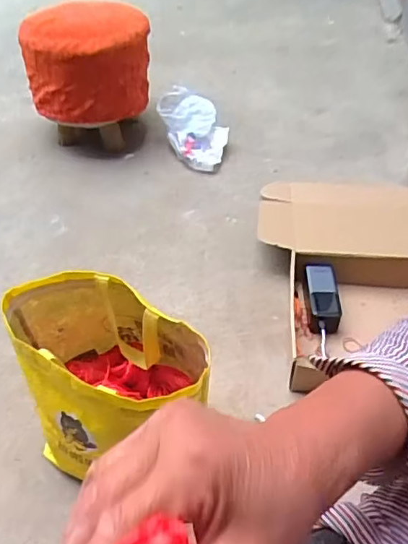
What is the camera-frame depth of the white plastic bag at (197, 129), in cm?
137.6
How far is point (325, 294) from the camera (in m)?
0.996
